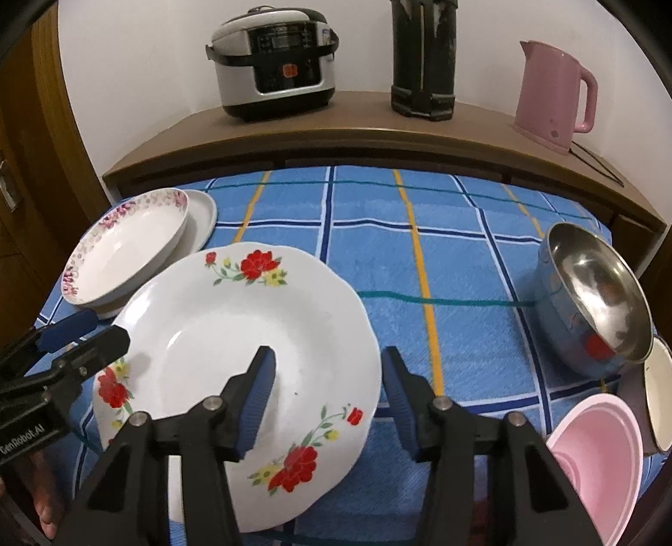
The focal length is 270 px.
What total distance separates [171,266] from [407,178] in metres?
0.267

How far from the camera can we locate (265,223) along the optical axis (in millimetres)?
241

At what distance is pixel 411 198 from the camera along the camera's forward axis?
0.265m

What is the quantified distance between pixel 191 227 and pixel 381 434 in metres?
0.257

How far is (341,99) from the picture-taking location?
0.474 m

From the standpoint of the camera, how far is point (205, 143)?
323 mm

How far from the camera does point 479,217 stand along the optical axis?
9.44 inches

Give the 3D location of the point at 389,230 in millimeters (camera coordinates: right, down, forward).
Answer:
(47, -37, 228)

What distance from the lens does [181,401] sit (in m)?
0.126

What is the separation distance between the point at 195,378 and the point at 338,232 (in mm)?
163

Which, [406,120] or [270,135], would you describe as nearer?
[270,135]

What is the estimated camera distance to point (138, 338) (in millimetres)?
138

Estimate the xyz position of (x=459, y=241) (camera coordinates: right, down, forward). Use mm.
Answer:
(113, -29, 220)

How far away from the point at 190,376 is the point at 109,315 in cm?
10.8

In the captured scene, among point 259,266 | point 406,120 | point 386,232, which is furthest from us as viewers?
point 406,120

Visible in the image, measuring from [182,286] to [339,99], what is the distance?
504 millimetres

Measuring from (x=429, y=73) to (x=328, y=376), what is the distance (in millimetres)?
421

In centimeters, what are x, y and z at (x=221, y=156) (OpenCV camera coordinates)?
(-16.8, -17.6, 33.6)

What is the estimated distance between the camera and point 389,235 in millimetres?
223

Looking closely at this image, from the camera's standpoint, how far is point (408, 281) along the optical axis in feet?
0.625

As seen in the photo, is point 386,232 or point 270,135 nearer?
point 386,232

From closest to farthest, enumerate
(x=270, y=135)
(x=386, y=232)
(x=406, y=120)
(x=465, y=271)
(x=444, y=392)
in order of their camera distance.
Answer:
(x=444, y=392) → (x=465, y=271) → (x=386, y=232) → (x=270, y=135) → (x=406, y=120)

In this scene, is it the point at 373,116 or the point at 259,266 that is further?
the point at 373,116
